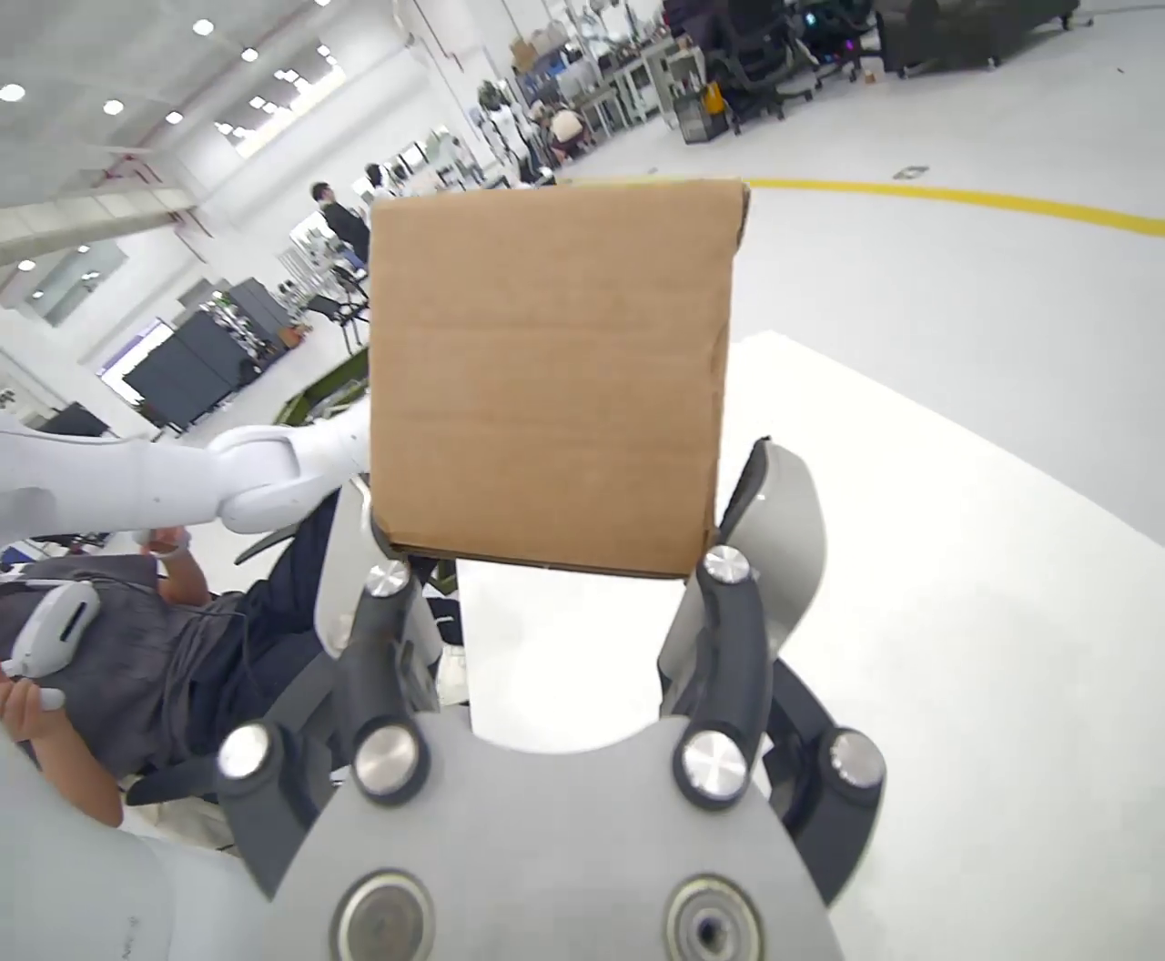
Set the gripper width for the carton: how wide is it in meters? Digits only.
0.078

